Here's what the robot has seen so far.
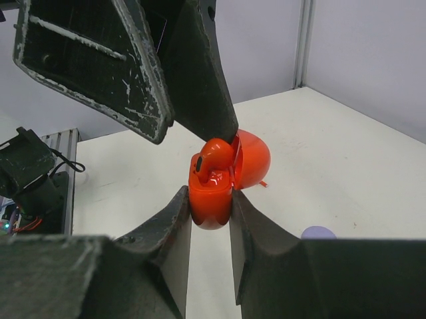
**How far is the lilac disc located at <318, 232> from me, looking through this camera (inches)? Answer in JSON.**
{"estimate_in": 14.3}

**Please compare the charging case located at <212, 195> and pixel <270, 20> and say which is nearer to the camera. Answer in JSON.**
{"estimate": "charging case located at <212, 195>"}

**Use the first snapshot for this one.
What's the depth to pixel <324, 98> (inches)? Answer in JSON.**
{"estimate_in": 29.5}

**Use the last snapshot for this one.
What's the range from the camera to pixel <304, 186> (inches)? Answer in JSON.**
{"estimate_in": 18.3}

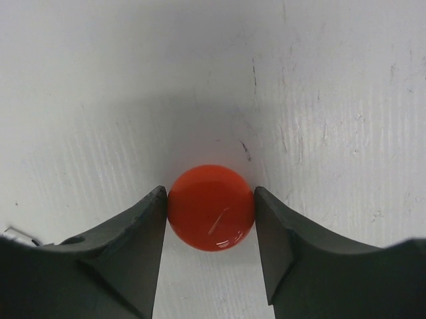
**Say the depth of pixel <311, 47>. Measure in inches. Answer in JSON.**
{"estimate_in": 5.2}

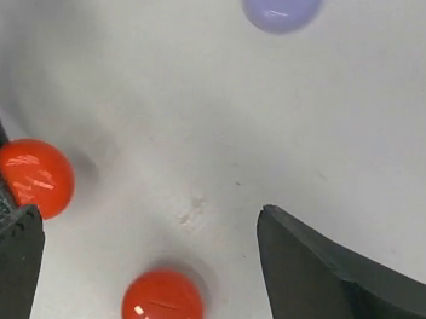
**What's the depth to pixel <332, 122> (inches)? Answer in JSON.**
{"estimate_in": 11.9}

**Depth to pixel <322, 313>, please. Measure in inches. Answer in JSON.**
{"estimate_in": 3.9}

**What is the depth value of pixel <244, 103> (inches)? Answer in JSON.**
{"estimate_in": 12.1}

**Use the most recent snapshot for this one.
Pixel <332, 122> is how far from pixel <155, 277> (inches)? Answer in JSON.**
{"estimate_in": 5.7}

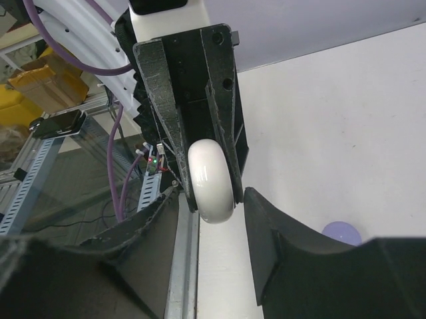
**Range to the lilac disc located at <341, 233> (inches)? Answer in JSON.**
{"estimate_in": 13.5}

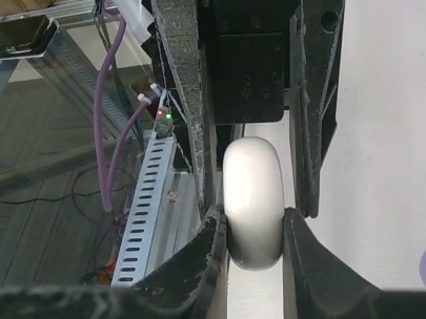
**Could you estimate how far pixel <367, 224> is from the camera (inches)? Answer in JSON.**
{"estimate_in": 15.3}

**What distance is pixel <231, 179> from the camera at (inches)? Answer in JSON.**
{"estimate_in": 5.3}

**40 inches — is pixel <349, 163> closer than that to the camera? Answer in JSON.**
{"estimate": true}

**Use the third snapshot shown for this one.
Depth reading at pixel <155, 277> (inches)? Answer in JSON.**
{"estimate_in": 10.9}

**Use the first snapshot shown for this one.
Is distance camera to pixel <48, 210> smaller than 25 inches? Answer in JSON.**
{"estimate": true}

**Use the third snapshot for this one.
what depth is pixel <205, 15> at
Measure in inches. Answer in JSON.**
{"estimate_in": 12.5}

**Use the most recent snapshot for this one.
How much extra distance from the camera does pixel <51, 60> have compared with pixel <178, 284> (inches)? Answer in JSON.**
{"estimate_in": 27.1}

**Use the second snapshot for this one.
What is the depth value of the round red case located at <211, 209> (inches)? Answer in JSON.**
{"estimate_in": 5.2}

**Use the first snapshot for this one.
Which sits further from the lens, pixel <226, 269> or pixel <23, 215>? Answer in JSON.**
{"estimate": "pixel <23, 215>"}

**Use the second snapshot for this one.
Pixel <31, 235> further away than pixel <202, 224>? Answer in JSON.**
{"estimate": true}

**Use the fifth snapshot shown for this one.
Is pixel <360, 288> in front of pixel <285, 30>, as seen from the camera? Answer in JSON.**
{"estimate": true}

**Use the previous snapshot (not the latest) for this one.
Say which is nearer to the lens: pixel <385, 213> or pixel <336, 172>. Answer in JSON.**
{"estimate": "pixel <385, 213>"}

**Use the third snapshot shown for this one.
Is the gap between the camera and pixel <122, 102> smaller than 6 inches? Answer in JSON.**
{"estimate": false}

